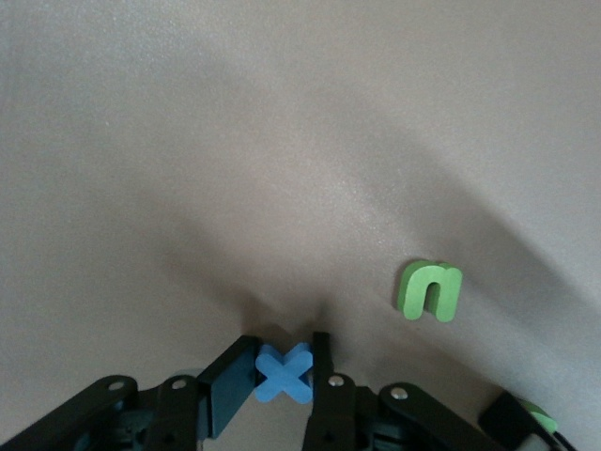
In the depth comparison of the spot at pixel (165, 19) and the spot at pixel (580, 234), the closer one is the spot at pixel (165, 19).
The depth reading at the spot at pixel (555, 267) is 162 mm.
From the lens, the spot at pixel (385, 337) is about 159 mm away.
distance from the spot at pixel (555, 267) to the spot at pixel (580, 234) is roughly 18 mm
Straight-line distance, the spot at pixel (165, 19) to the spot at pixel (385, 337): 151 mm.
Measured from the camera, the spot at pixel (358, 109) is 140 mm away.
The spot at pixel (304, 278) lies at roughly 149 mm from the camera.
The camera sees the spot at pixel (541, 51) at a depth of 143 mm.
